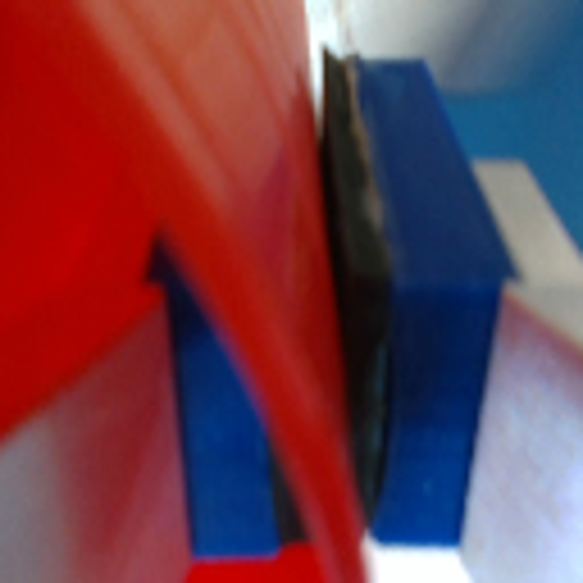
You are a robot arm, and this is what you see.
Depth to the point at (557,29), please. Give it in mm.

207 mm

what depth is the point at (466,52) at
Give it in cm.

20.5 cm

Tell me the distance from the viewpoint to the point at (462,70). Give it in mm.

209 mm

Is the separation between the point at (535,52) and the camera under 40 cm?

yes

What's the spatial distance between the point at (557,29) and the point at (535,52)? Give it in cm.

0.9 cm

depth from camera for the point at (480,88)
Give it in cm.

21.6 cm

